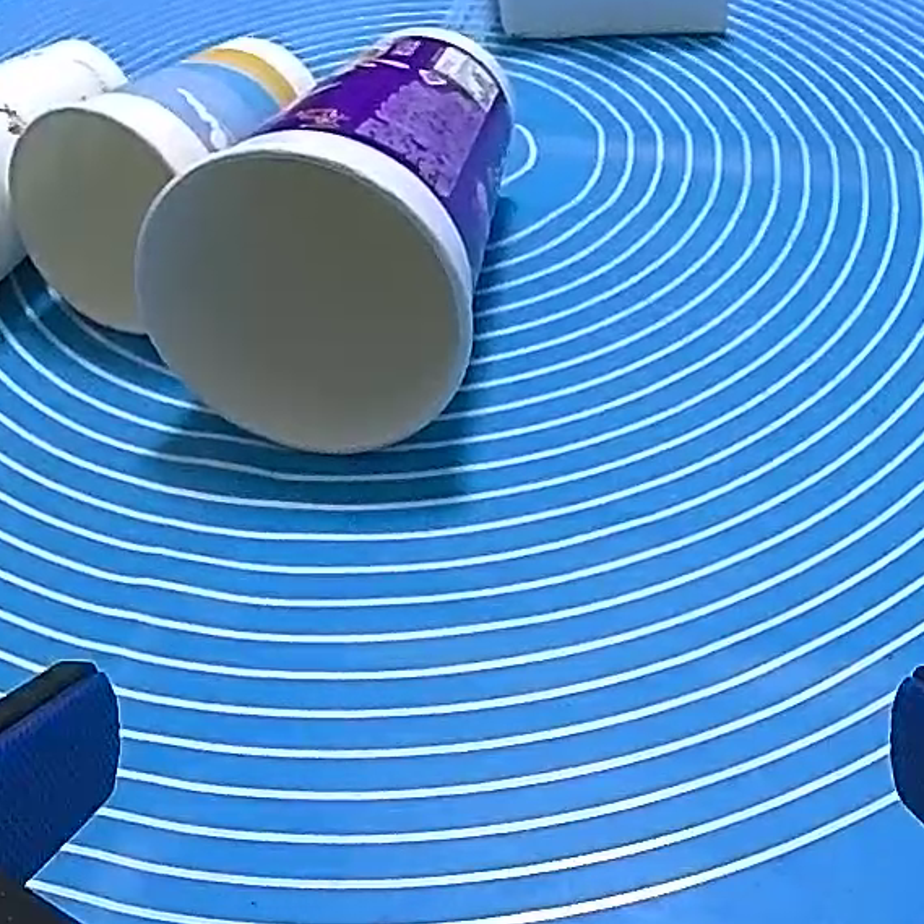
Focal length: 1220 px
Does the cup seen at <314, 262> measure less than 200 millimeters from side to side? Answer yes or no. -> yes
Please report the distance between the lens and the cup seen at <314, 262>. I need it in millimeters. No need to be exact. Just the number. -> 268
